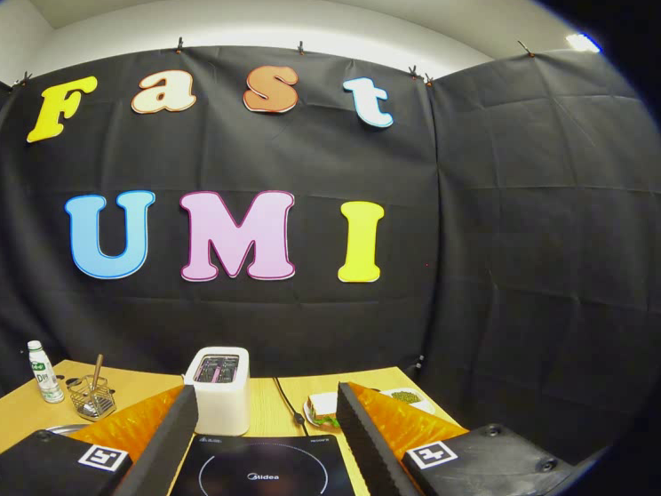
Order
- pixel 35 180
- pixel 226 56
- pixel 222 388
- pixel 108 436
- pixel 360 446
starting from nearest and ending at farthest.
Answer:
pixel 108 436
pixel 360 446
pixel 222 388
pixel 35 180
pixel 226 56

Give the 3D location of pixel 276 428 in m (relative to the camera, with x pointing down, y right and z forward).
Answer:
(0.462, -0.096, 0.519)

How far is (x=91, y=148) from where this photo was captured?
0.694 metres

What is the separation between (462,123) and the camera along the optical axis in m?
1.054

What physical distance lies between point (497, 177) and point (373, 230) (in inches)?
22.21

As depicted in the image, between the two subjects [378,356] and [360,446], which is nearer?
[360,446]

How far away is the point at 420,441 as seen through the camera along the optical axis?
0.256 ft

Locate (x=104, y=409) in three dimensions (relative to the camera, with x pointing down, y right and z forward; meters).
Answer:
(0.441, -0.507, 0.410)

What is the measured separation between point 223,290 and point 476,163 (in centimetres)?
111.0

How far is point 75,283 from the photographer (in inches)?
26.57

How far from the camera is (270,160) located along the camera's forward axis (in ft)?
3.035

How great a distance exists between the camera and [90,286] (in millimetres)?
701

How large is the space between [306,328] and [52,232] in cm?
99.4

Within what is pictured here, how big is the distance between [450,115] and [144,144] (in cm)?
127.8

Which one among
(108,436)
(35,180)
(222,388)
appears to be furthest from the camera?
(35,180)

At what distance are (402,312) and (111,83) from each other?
1.579m

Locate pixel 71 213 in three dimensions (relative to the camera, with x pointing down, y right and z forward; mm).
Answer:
(-151, -854, 663)

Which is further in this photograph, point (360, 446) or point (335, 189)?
point (335, 189)

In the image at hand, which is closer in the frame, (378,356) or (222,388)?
(222,388)

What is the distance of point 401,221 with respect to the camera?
1.091 metres

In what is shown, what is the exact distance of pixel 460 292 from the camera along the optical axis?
1.047 metres

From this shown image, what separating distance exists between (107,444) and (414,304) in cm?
115.0

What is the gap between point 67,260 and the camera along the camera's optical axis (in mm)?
661
